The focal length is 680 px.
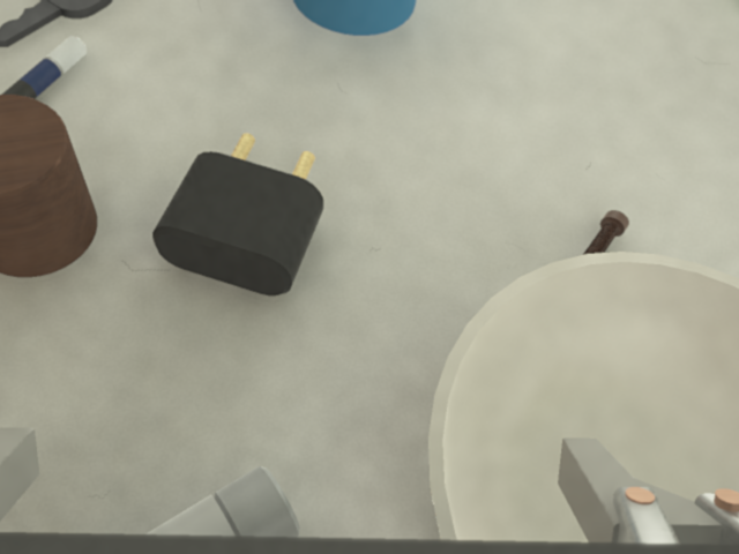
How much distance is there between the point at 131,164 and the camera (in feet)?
0.68

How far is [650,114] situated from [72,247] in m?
0.20

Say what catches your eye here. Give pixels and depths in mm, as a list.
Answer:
- key (43, 17): 231 mm
- bolt (609, 231): 208 mm
- charger (241, 221): 177 mm
- cylinder (10, 184): 155 mm
- bowl (641, 388): 182 mm

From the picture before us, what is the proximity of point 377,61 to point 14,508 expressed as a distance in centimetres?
17.9

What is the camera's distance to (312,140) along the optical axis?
22.1 centimetres

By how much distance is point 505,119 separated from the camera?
23.6cm

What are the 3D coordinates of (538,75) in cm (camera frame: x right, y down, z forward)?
(6.2, -7.3, 25.0)

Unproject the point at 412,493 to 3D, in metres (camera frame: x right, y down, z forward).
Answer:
(0.010, 0.052, 0.165)

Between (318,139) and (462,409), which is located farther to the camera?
(318,139)

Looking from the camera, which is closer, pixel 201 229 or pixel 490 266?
pixel 201 229

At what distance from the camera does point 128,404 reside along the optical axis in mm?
168

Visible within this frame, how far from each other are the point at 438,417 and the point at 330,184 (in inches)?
3.72

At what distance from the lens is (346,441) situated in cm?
17.0

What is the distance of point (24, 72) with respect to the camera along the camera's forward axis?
0.22m

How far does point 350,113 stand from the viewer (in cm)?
22.9

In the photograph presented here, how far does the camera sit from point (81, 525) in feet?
0.50

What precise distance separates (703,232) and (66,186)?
18.9 centimetres
